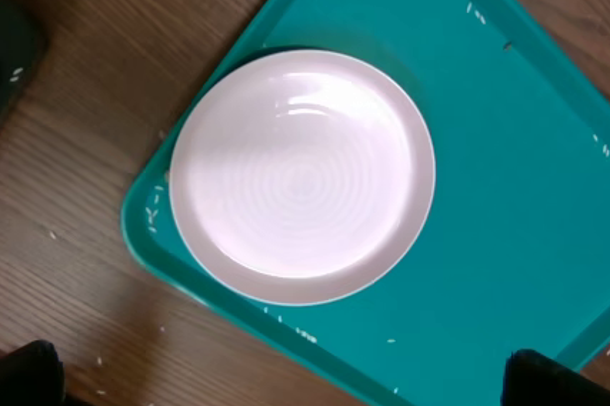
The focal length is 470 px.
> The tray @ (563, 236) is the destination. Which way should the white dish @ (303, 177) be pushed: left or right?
Right
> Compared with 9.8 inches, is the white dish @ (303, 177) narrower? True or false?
True
